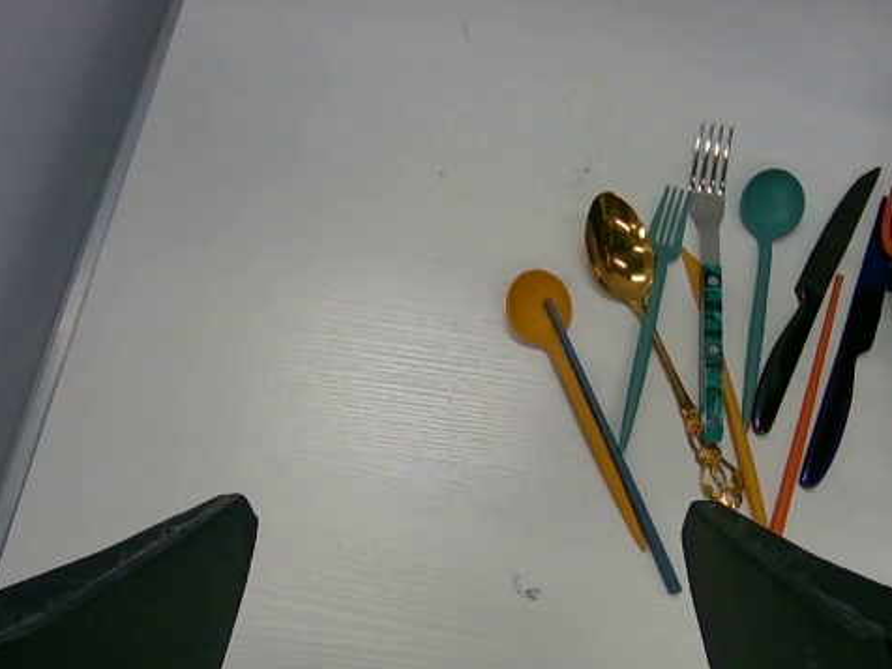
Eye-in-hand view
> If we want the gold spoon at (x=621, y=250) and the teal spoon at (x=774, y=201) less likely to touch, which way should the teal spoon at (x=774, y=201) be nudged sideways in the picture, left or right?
right
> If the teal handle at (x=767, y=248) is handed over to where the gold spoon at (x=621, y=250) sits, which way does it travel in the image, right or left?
left
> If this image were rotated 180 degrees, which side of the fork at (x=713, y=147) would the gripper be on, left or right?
right
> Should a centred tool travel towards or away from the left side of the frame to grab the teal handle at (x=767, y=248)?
away from
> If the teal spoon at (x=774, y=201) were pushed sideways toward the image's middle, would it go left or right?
left
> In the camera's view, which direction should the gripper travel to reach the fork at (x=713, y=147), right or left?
right
